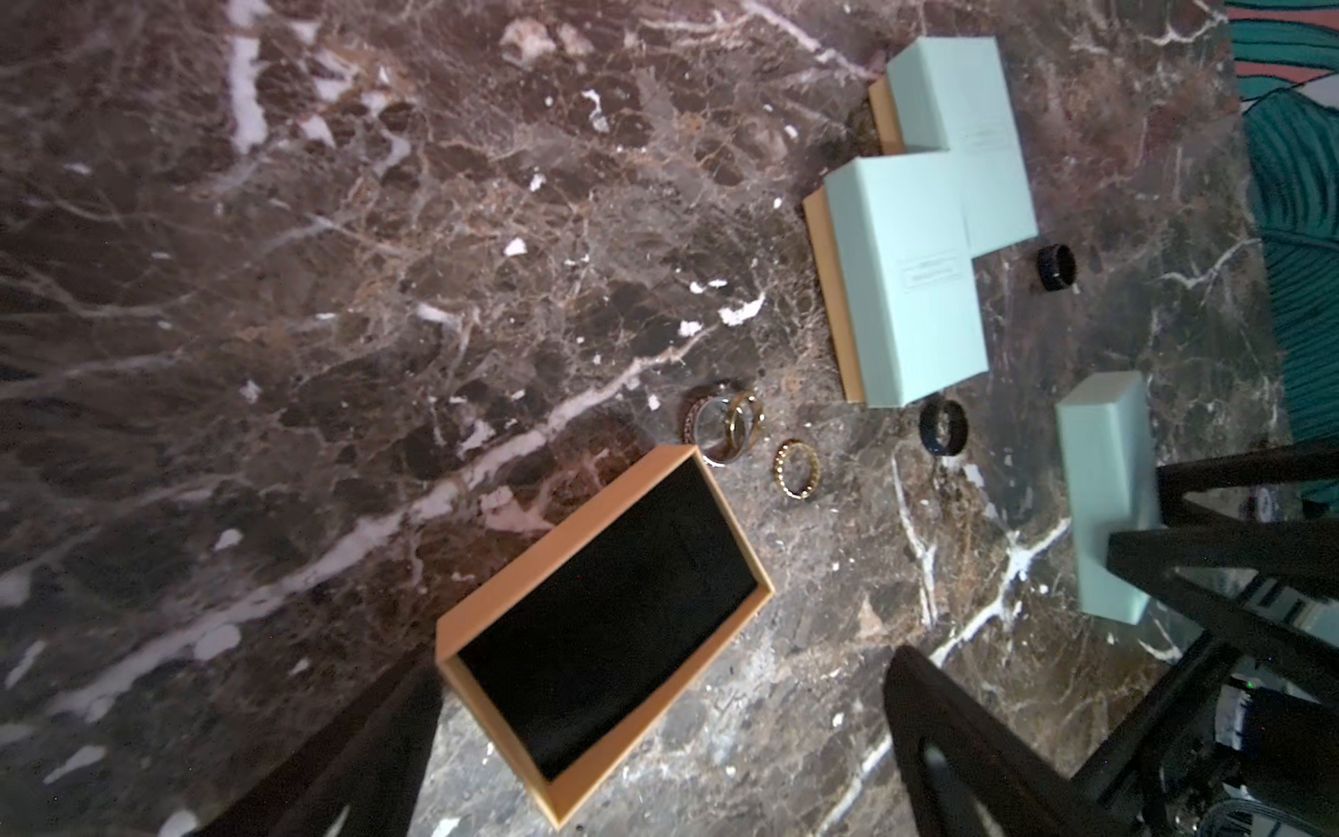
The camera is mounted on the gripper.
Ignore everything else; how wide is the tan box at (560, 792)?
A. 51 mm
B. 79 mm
A
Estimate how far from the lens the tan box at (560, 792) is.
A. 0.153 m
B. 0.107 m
B
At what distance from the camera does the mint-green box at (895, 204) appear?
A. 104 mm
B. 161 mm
B
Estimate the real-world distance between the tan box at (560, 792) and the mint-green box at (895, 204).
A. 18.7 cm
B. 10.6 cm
A
